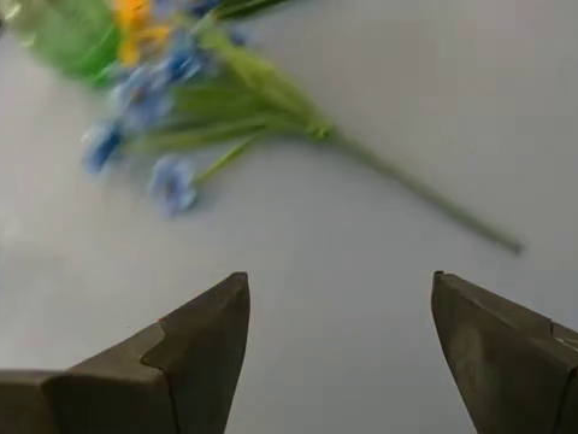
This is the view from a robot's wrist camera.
Of point 199,268 and point 22,94, the camera is farther from point 22,94.
The distance of the blue sprig at 219,109 from point 22,94 is about 9.3 inches.
The blue sprig at 219,109 lies at roughly 10.6 inches from the camera.
The photo places point 412,362 at a depth of 7.4 inches.
The z-distance from the camera to point 69,123 is 13.4 inches.
The distance from the camera to point 506,269 is 7.5 inches.
From the viewpoint of this photo, point 394,229 is 8.5 inches away.
